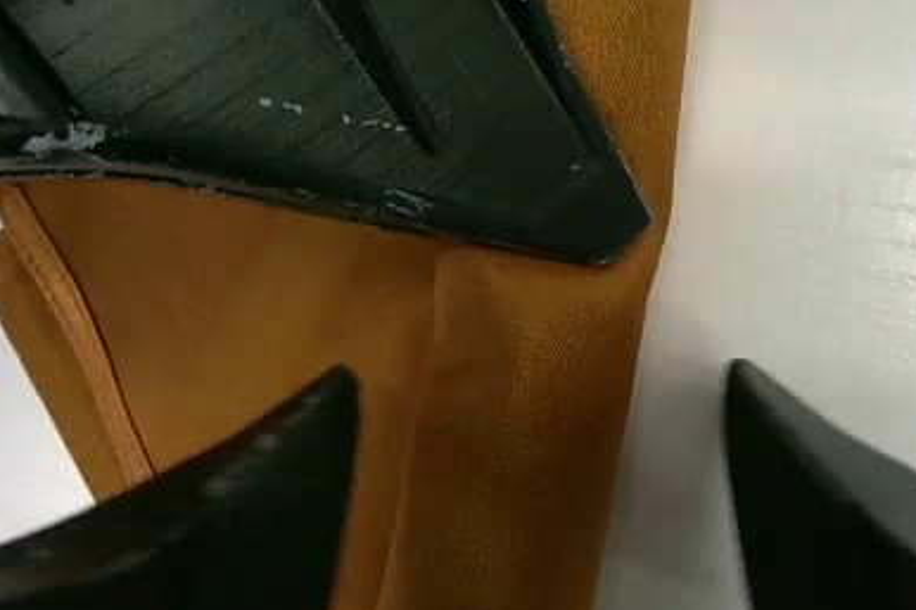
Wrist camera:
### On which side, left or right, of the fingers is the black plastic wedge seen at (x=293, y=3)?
Left.

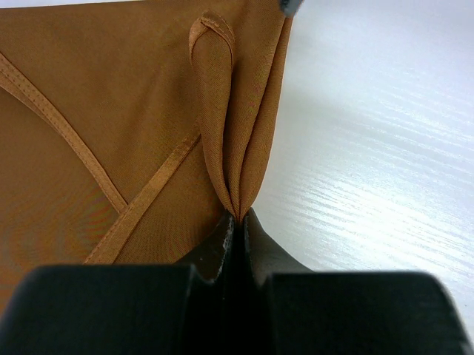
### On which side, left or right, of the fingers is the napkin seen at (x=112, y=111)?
Left.

